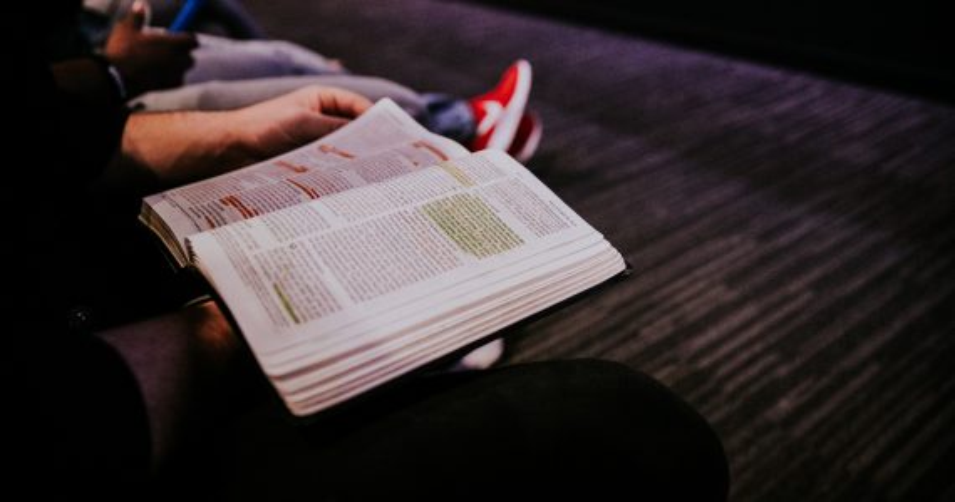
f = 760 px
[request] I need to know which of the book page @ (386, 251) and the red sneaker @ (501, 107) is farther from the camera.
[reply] The red sneaker.
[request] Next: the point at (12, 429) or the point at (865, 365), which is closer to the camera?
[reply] The point at (12, 429).
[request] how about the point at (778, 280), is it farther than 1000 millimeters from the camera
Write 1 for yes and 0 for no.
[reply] 0
